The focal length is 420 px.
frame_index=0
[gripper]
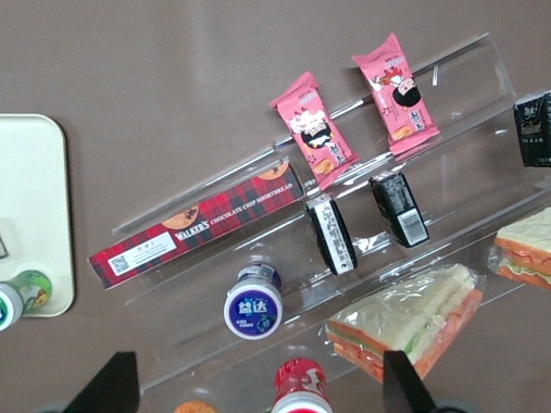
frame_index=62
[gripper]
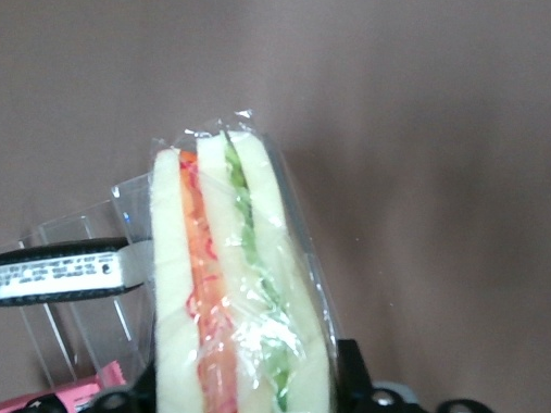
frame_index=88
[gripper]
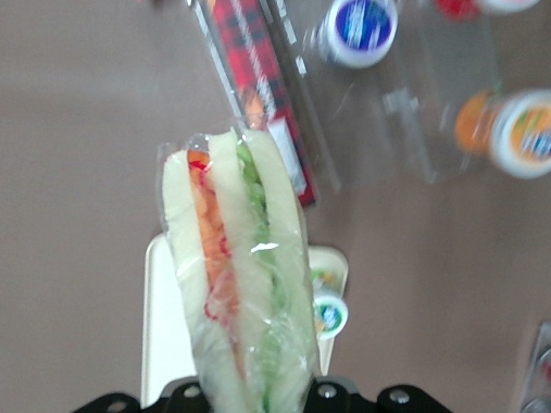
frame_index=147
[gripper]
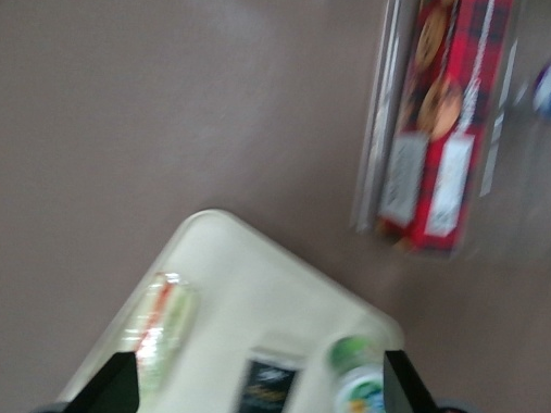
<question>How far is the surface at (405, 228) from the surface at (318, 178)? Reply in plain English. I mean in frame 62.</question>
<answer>My estimate is 0.081 m.</answer>
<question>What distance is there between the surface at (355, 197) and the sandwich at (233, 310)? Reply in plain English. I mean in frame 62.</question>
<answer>Just about 0.239 m.</answer>
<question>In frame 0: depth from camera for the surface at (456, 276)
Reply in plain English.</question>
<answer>About 0.378 m from the camera.</answer>
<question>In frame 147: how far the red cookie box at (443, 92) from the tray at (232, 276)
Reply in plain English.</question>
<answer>I'd say 0.266 m.</answer>
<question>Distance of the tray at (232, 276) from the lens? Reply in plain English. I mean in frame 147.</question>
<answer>The camera is 0.437 m from the tray at (232, 276).</answer>
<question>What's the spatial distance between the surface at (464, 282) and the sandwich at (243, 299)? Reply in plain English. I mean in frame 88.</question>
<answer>Approximately 0.546 m.</answer>
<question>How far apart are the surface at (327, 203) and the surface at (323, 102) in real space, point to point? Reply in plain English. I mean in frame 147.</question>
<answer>0.102 m</answer>
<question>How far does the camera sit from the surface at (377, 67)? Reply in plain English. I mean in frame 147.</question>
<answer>About 0.415 m.</answer>
